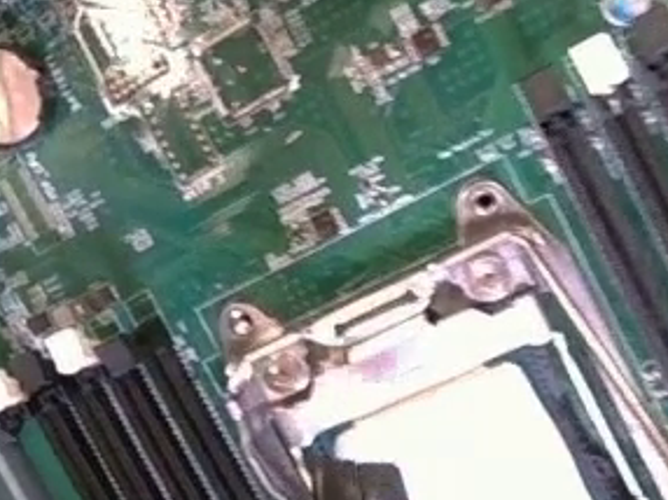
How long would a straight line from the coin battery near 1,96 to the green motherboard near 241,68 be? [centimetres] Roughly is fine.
5
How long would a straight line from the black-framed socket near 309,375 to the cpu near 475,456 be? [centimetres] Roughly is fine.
4
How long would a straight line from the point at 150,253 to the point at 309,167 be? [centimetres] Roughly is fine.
4
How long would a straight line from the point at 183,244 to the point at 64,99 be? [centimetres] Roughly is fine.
4
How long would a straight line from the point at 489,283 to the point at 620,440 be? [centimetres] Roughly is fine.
4
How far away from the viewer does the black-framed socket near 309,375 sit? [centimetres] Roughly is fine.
19
